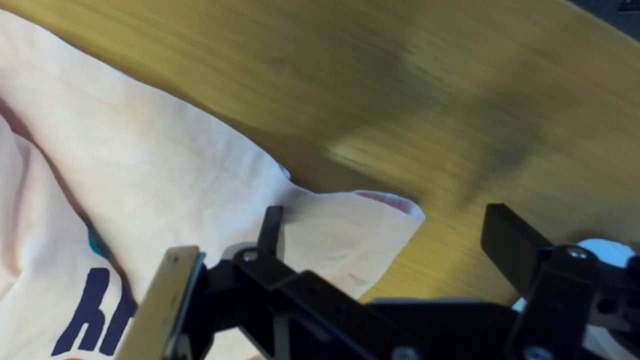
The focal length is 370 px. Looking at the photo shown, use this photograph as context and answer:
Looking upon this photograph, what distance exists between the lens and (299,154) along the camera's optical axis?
6.88 inches

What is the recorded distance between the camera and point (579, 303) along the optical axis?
3.32 inches

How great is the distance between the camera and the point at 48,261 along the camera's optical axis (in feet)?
0.569

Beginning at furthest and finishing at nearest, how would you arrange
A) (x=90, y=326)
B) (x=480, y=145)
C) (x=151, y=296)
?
(x=90, y=326)
(x=480, y=145)
(x=151, y=296)

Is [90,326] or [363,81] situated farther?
[90,326]

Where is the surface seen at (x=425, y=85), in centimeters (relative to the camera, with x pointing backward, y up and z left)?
(-16.0, 4.1, -4.6)

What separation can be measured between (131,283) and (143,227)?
40mm

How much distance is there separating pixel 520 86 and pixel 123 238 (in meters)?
0.208

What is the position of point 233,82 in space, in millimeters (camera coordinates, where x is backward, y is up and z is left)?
(-162, 43, 38)

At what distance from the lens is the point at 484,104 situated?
162 mm

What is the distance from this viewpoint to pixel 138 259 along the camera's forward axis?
202mm

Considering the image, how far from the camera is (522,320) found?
0.079 m

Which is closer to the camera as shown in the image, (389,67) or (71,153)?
(389,67)

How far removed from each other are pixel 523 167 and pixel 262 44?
132 millimetres

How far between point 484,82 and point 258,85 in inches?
3.86

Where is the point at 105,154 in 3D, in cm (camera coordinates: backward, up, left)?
(-17.6, 1.3, 10.3)

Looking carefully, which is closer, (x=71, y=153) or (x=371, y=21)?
(x=371, y=21)

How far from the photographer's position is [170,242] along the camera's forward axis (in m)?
0.196

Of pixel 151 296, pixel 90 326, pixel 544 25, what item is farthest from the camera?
pixel 90 326

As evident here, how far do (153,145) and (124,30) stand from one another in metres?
0.050

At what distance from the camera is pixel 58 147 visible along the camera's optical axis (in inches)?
6.97

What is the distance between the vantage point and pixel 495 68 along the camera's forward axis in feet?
0.510

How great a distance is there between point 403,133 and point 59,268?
0.176 meters
